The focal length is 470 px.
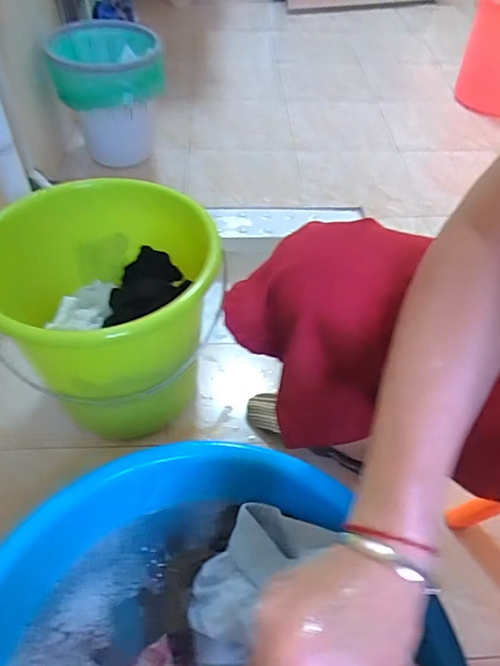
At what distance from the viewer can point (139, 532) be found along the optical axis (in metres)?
0.588

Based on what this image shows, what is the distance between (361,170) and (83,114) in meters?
0.711

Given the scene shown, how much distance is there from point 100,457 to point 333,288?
0.535 meters

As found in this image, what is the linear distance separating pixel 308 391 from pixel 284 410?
1.39 inches

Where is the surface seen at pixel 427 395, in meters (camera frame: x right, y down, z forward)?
(0.106, 0.037, 0.284)

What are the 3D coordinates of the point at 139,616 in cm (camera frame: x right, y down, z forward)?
(-12.5, 32.1, 53.6)

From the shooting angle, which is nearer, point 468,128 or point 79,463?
point 79,463

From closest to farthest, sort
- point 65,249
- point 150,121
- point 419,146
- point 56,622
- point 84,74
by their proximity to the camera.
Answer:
point 56,622
point 65,249
point 84,74
point 150,121
point 419,146

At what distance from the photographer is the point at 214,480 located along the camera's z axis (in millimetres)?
587

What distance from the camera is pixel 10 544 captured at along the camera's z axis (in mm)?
507

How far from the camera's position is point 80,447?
74.6 cm

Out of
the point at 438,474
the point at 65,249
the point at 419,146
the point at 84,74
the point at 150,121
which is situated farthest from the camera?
the point at 419,146

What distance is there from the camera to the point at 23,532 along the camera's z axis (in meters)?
0.514

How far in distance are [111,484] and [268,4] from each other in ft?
7.087

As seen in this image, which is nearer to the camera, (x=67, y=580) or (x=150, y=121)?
(x=67, y=580)

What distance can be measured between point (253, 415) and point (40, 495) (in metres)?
0.349

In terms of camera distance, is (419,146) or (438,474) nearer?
(438,474)

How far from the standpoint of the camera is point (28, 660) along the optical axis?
50.3 centimetres

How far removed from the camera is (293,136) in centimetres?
138.1

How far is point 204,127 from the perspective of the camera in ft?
4.315

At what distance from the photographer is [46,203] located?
2.120ft

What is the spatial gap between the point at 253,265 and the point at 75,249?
50.6 centimetres

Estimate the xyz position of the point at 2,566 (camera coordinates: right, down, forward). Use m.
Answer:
(-0.262, 0.247, 0.501)
